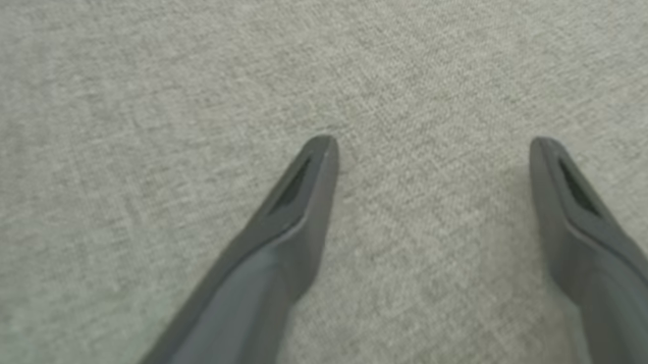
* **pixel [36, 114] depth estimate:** 10.7 centimeters.
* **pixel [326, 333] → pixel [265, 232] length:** 1.9 centimeters.
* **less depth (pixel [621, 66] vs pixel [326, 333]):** Pixel [326, 333].
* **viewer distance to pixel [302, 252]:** 8.3 centimeters.
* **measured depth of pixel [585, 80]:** 11.4 centimeters.
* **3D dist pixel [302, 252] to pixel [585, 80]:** 8.8 centimeters.
